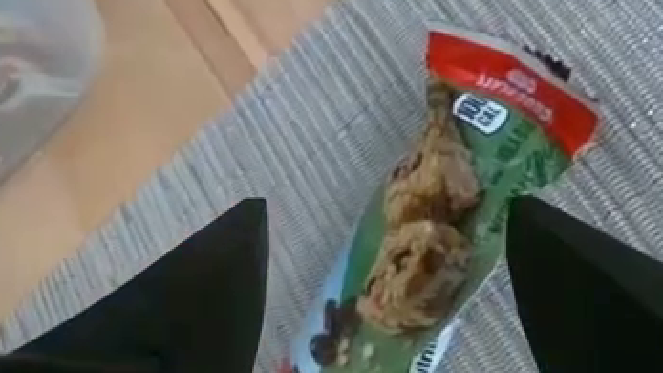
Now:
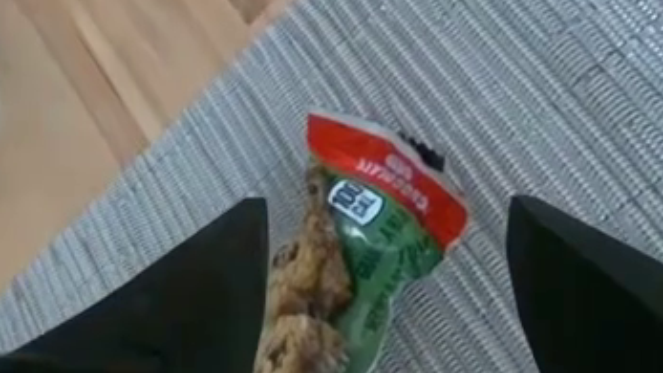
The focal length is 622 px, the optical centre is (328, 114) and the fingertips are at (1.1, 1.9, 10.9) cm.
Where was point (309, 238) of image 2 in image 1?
[433, 147]
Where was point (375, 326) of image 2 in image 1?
[499, 230]
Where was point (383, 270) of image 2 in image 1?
[509, 176]
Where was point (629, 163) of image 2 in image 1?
out of view
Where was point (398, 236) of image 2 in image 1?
[525, 144]
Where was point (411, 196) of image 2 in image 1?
[534, 108]
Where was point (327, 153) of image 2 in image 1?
[446, 70]
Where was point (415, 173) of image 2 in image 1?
[540, 85]
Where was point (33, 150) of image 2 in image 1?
[140, 82]
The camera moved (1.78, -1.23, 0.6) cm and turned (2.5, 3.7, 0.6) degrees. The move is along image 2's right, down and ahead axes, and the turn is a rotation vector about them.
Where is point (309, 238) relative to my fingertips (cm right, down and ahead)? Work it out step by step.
Same point in image 1: (433, 147)
Lens distortion: small
With the camera's turn undone = (433, 147) rotated by (-2.5, -3.7, -0.6) degrees = (393, 173)
Shift in x = 393 - 309 = 84 px
Pixels from centre = 393 - 328 = 65 px
Depth = (focal length × move right - pixels from centre × move ahead) / shift = (622 × 1.78 - 65 × 0.6) / 84 = (1107.16 - 39) / 84 = 1068.16 / 84 = 12.7 cm
Right of the camera = (x - centre x) × depth / focal length = (309 - 328) × 12.7 / 622 = -0.4 cm
Down from the camera = (y - centre y) × depth / focal length = (238 - 114) × 12.7 / 622 = 2.5 cm
From the fingertips = (right, down, depth) - fingertips = (-0.4, 2.5, 12.7) - (1.1, 1.9, 10.9) = (-1.5, 0.6, 1.8) cm
Would the fingertips close on that exact spot? maybe
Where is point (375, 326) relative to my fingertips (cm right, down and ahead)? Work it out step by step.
Same point in image 1: (499, 230)
Lens distortion: small
With the camera's turn undone = (499, 230) rotated by (-2.5, -3.7, -0.6) degrees = (459, 255)
Shift in x = 459 - 375 = 84 px
Pixels from centre = 459 - 328 = 131 px
Depth = (focal length × move right - pixels from centre × move ahead) / shift = (622 × 1.78 - 131 × 0.6) / 84 = (1107.16 - 78.6) / 84 = 1028.56 / 84 = 12.2 cm
Right of the camera = (x - centre x) × depth / focal length = (375 - 328) × 12.2 / 622 = 0.9 cm
Down from the camera = (y - centre y) × depth / focal length = (326 - 114) × 12.2 / 622 = 4.2 cm
From the fingertips = (right, down, depth) - fingertips = (0.9, 4.2, 12.2) - (1.1, 1.9, 10.9) = (-0.2, 2.3, 1.3) cm
Would the fingertips close on that exact spot? no
